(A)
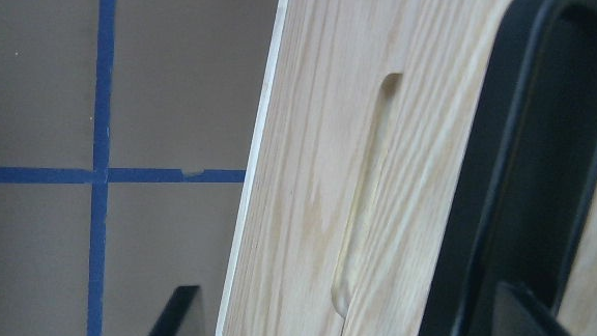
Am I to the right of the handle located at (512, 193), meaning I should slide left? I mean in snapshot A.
Nope
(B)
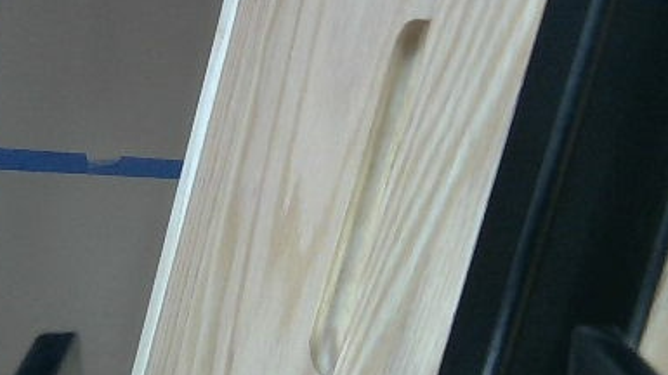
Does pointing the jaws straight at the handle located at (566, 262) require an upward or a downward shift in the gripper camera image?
up
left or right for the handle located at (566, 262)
right
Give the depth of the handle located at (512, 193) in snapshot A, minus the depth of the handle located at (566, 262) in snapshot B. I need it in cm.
-3.0
